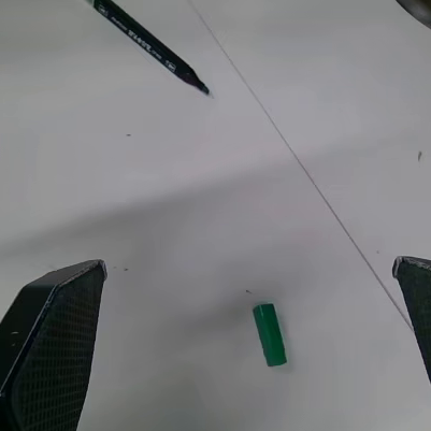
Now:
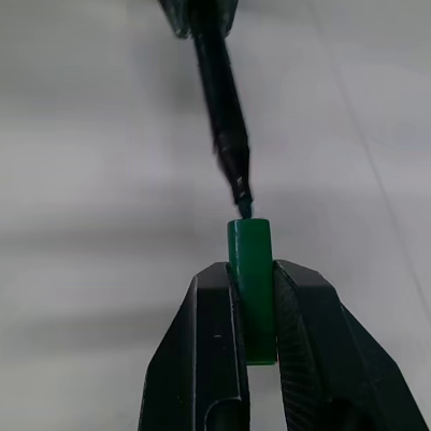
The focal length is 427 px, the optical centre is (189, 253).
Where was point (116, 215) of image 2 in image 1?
[0, 126]
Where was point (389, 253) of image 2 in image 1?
[247, 116]
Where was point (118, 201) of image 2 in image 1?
out of view
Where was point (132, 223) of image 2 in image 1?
[15, 129]
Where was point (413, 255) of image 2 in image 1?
[269, 115]
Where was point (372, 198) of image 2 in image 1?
[224, 78]
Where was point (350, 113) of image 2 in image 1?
[193, 17]
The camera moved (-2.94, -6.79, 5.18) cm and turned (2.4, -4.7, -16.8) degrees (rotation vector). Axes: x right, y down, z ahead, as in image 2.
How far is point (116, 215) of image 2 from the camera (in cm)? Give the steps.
In image 1: (0, 126)
Lens distortion: small
Without the rotation = (0, 126) rotated by (-2.4, 4.7, 16.8) degrees = (82, 106)
Shift in y = 106 − 215 = -109 px
Pixels from centre = 106 − 253 = -147 px
Depth = (focal length × move down − pixels from centre × move ahead) / shift = (427 × (-6.79) − (-147) × 5.18) / (-109) = (-2899.33 − (-761.46)) / (-109) = -2137.87 / (-109) = 19.6 cm
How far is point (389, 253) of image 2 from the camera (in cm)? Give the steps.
In image 1: (247, 116)
Lens distortion: small
Without the rotation = (247, 116) rotated by (-2.4, 4.7, 16.8) degrees = (317, 161)
Shift in y = 161 − 253 = -92 px
Pixels from centre = 161 − 253 = -92 px
Depth = (focal length × move down − pixels from centre × move ahead) / shift = (427 × (-6.79) − (-92) × 5.18) / (-92) = (-2899.33 − (-476.56)) / (-92) = -2422.77 / (-92) = 26.3 cm
